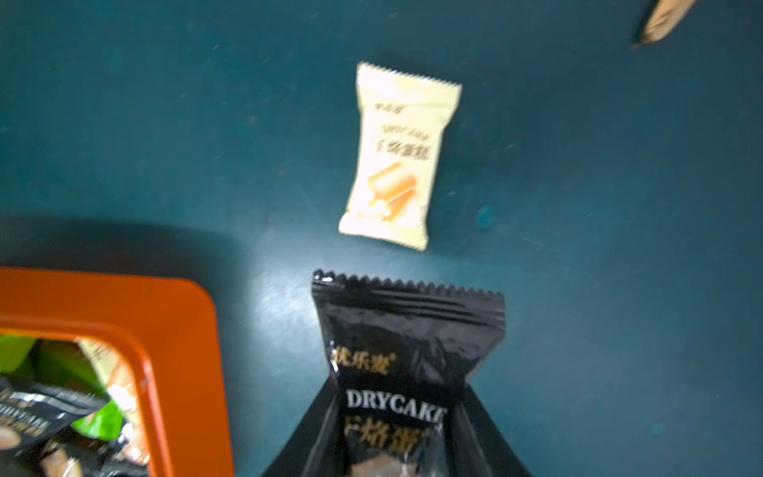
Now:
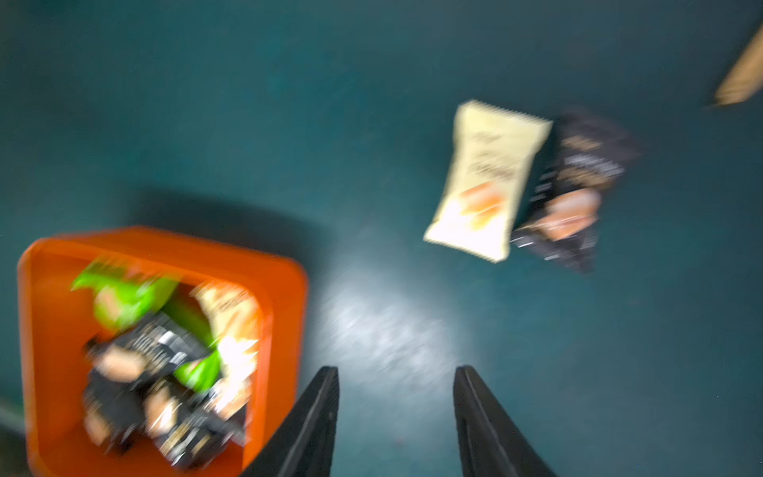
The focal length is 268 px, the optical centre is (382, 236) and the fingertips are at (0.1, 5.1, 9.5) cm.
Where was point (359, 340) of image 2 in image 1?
[289, 351]
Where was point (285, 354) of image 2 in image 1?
[195, 388]
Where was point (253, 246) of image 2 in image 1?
[138, 269]
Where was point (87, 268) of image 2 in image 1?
out of view
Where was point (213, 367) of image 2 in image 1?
[114, 414]
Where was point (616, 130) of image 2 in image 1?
[531, 87]
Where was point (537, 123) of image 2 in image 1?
[445, 88]
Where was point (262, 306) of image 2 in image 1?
[128, 356]
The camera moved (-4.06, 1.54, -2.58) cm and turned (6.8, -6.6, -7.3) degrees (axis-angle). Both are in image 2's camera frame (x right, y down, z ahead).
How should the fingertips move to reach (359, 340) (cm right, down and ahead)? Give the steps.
In image 1: (289, 351)
Lens distortion: small
With the camera's turn undone = (289, 351) rotated by (-6.8, 6.6, 7.3) degrees = (302, 374)
Shift in x = 302 − 359 = -57 px
Pixels from centre = 302 − 382 = -80 px
Depth = (focal length × move right − pixels from centre × move ahead) / shift = (268 × (-4.06) − (-80) × (-2.58)) / (-57) = (-1088.08 − 206.4) / (-57) = -1294.48 / (-57) = 22.7 cm
Right of the camera ≈ -2.0 cm
Down from the camera ≈ 8.3 cm
From the fingertips = (right, down, depth) − fingertips = (-2.0, 8.3, 22.7) − (0.1, 5.1, 9.5) = (-2.1, 3.2, 13.2) cm
Is that point where the fingertips would close? no
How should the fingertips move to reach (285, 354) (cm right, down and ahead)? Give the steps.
In image 1: (195, 388)
Lens distortion: small
With the camera's turn undone = (195, 388) rotated by (-6.8, 6.6, 7.3) degrees = (208, 395)
Shift in x = 208 − 285 = -77 px
Pixels from centre = 208 − 382 = -174 px
Depth = (focal length × move right − pixels from centre × move ahead) / shift = (268 × (-4.06) − (-174) × (-2.58)) / (-77) = (-1088.08 − 448.92) / (-77) = -1537 / (-77) = 20.0 cm
Right of the camera ≈ -7.3 cm
Down from the camera ≈ 8.3 cm
From the fingertips = (right, down, depth) − fingertips = (-7.3, 8.3, 20.0) − (0.1, 5.1, 9.5) = (-7.4, 3.2, 10.5) cm
Is that point where the fingertips would close? no
